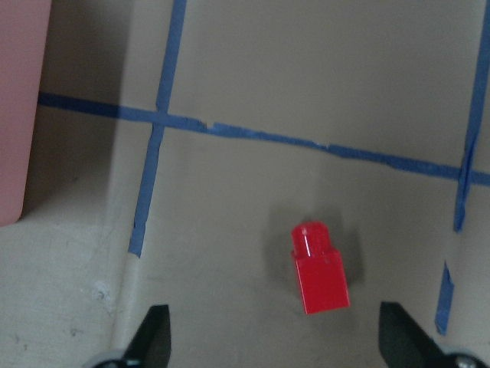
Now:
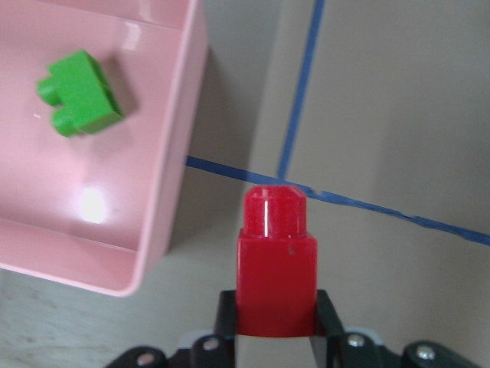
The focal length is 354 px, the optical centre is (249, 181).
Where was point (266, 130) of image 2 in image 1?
[137, 51]
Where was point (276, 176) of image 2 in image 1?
[155, 110]
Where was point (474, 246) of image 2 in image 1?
[405, 177]
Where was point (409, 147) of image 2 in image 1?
[318, 60]
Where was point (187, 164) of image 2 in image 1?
[40, 102]
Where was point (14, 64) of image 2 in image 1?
out of view
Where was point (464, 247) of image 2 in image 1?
[393, 179]
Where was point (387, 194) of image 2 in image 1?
[295, 120]
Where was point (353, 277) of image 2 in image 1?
[260, 228]
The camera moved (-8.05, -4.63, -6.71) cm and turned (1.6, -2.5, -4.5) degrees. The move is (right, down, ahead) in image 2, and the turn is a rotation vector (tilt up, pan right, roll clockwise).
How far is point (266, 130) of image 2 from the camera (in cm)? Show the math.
Same point in image 1: (137, 51)
Lens distortion: small
Corrected for the turn = (137, 51) rotated by (-1.6, 2.5, 4.5) degrees = (165, 56)
Shift in x = 165 - 266 = -101 px
Pixels from centre = 165 - 249 = -84 px
Depth = (focal length × move right - pixels from centre × move ahead) / shift = (354 × (-8.05) - (-84) × (-6.71)) / (-101) = (-2849.7 - 563.64) / (-101) = -3413.34 / (-101) = 33.8 cm
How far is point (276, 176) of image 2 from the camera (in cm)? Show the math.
Same point in image 1: (155, 110)
Lens distortion: small
Corrected for the turn = (155, 110) rotated by (-1.6, 2.5, 4.5) degrees = (177, 114)
Shift in x = 177 - 276 = -99 px
Pixels from centre = 177 - 249 = -72 px
Depth = (focal length × move right - pixels from centre × move ahead) / shift = (354 × (-8.05) - (-72) × (-6.71)) / (-99) = (-2849.7 - 483.12) / (-99) = -3332.82 / (-99) = 33.7 cm
